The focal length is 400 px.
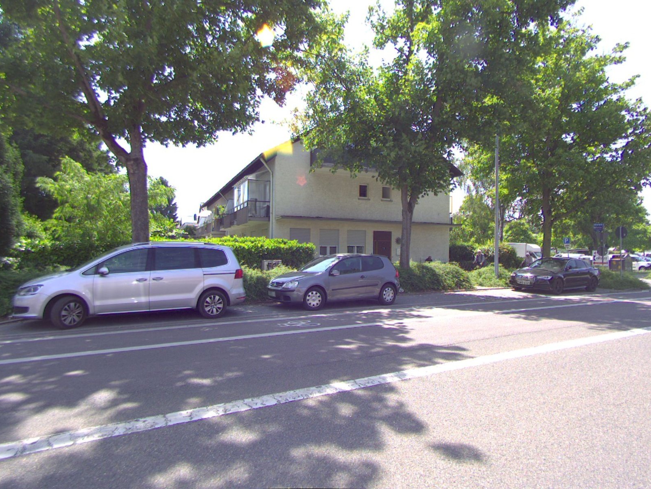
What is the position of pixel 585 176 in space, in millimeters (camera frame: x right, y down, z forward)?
(12677, -3198, 20008)

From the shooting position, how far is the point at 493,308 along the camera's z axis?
34.8 ft

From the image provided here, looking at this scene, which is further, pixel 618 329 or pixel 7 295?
pixel 7 295

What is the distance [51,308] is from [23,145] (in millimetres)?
20618

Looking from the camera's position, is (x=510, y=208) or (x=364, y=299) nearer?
(x=364, y=299)

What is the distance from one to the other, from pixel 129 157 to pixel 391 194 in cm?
1711

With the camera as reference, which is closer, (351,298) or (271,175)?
(351,298)

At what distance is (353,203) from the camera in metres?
24.2

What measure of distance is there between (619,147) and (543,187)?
4101 millimetres

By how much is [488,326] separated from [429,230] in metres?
19.0

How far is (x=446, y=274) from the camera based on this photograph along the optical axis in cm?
1687

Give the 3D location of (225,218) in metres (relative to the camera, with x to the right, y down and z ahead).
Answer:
(-7.09, -1.76, 28.17)

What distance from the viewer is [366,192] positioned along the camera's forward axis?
24.6 m

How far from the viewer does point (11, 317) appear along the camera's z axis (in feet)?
27.3

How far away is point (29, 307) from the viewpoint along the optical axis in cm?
744

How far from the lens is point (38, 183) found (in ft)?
47.4

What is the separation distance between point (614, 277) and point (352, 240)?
13556 mm

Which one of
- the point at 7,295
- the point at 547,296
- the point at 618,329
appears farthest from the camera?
the point at 547,296

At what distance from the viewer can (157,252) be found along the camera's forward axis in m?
8.56

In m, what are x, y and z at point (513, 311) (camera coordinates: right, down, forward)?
(4.62, 1.58, 10.01)

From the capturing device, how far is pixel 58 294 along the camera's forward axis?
7.76m

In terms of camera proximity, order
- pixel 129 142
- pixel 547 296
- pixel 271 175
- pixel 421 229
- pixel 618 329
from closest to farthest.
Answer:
pixel 618 329
pixel 129 142
pixel 547 296
pixel 271 175
pixel 421 229

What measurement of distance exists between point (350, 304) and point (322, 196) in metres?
12.8
